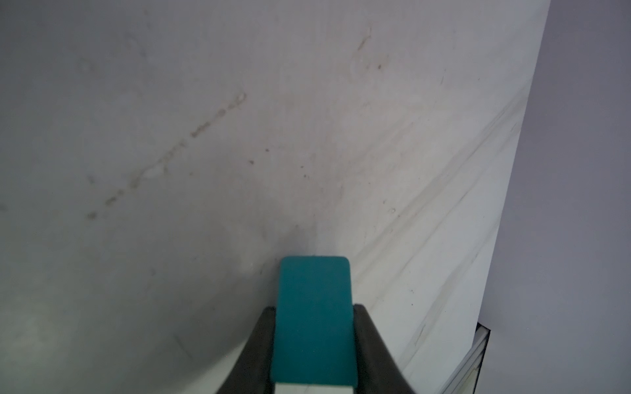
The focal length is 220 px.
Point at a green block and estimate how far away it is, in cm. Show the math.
Pixel: (314, 334)
Endpoints: (276, 317), (352, 322)
Size in the image = √((352 - 276)² + (322 - 317)²) = 76 px
True size ≈ 2.8 cm
Distance = focal length × true size / size in the image = 220 × 2.8 / 76 = 8.1 cm
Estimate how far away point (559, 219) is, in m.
0.294
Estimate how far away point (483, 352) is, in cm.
41.0
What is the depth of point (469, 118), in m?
0.176
